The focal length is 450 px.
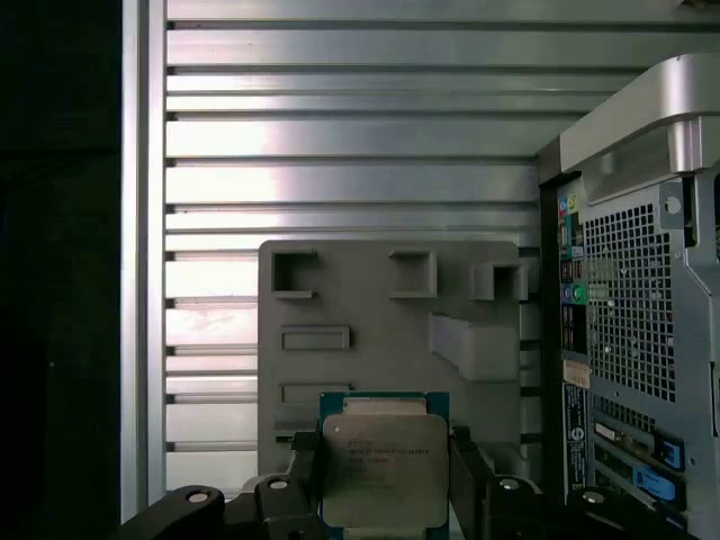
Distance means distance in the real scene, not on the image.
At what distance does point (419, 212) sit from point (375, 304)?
0.09 metres

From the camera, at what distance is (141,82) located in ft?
1.25

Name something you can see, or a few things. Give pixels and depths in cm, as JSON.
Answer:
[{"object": "cpu", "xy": [384, 467], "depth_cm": 15.0}]

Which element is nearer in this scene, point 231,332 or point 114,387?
point 231,332

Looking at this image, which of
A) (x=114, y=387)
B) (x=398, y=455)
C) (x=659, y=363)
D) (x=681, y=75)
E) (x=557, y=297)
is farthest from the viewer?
(x=114, y=387)

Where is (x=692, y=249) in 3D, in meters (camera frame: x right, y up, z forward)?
(0.173, 0.013, 0.228)

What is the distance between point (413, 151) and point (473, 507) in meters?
0.32

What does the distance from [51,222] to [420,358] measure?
122.9cm

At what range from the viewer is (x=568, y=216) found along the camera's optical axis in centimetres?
35.0

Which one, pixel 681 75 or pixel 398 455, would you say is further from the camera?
pixel 681 75

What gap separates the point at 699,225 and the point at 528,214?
0.532 ft

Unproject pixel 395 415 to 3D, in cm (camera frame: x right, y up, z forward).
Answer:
(1.3, -4.8, 15.1)

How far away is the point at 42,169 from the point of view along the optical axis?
119.8cm

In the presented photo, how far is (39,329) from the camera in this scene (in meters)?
1.20

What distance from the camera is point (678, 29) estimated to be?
395 mm

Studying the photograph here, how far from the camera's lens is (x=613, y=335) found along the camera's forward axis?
0.29 m

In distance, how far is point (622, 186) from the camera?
11.05 inches

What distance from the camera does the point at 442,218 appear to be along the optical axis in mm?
383
